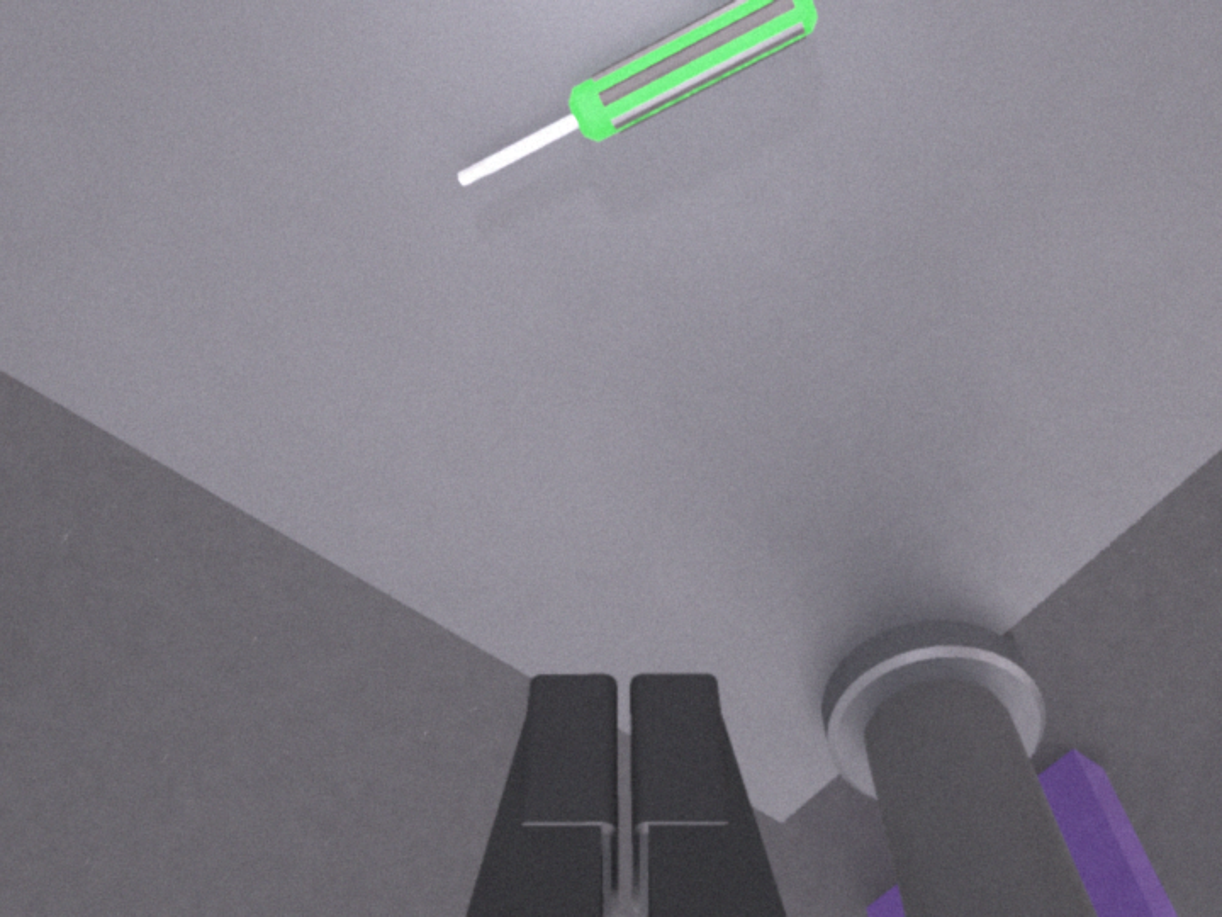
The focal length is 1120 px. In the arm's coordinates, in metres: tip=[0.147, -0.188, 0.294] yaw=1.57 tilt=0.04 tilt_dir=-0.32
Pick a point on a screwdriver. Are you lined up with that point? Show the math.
Screwdriver: at (669, 72)
Going straight down, the gripper lands at: (629, 74)
Gap right in the image ≈ 0.012 m
Gap up in the image ≈ 0.001 m
Image right, in the arm's axes = (cos(yaw), sin(yaw)) = (cos(1.57), sin(1.57)) = (0.001, 1.000)
Image up, in the arm's axes = (-sin(yaw), cos(yaw)) = (-1.000, 0.001)
Move = gap right * image right + gap up * image up = 0.012 * (0.001, 1.000) + 0.001 * (-1.000, 0.001) = (-0.001, 0.012) m
Goal = tip + move = (0.147, -0.188) + (-0.001, 0.012) = (0.146, -0.176) m
Length of the move = sqrt((-0.001)^2 + 0.012^2) = 0.012 m
Lined up (within 0.02 m)? 0.012 < 0.02, so yes
